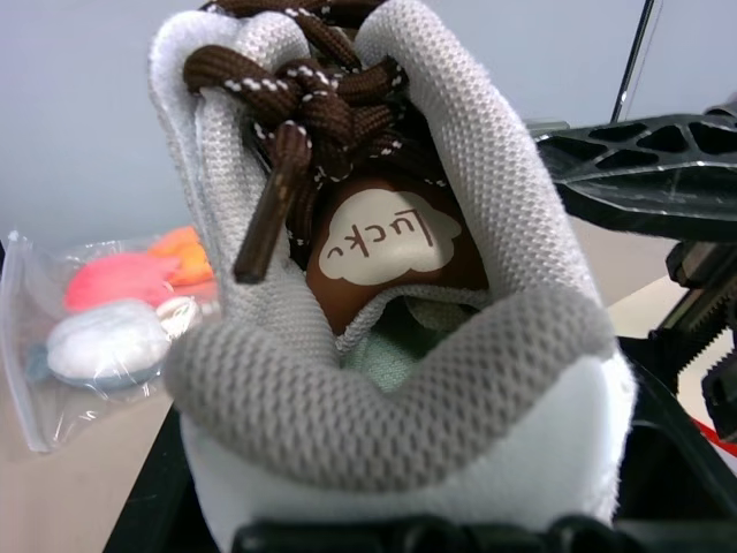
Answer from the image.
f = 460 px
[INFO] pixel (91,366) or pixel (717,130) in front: pixel (717,130)
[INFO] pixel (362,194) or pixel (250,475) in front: pixel (250,475)
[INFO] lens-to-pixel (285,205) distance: 6 cm
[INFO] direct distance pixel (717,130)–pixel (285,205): 9 cm
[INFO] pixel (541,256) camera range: 6 cm
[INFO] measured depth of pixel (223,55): 7 cm
